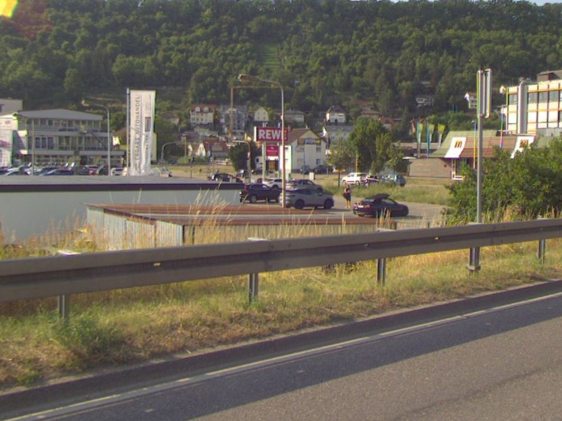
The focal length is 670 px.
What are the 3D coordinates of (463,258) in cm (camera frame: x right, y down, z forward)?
(307, 78, 1129)

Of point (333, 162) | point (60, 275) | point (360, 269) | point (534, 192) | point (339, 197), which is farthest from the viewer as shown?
point (333, 162)

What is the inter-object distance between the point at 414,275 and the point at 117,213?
8.95 m

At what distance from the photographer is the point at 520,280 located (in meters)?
8.84

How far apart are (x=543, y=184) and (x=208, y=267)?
41.8ft

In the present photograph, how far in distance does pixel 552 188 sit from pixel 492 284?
902 cm

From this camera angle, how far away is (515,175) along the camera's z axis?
17.4 meters

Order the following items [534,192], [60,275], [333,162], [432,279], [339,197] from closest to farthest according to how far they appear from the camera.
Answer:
[60,275], [432,279], [534,192], [339,197], [333,162]

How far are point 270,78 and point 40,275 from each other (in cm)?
1635

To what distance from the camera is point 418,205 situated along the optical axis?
5542 centimetres

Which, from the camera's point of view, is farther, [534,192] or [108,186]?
[108,186]

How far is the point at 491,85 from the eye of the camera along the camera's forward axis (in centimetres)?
914

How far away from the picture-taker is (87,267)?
5265 millimetres

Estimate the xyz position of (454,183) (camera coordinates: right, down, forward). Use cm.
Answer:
(483, -73, 1864)

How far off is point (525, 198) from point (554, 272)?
6904mm

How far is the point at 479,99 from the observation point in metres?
9.19

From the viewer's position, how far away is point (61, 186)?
20336mm

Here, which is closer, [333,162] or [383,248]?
[383,248]

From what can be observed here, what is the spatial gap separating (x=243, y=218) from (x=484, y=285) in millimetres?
7308

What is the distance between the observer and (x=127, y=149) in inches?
1267

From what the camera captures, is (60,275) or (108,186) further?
(108,186)

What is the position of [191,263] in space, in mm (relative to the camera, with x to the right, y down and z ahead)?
(-784, 444, 5922)

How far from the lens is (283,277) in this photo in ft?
29.9
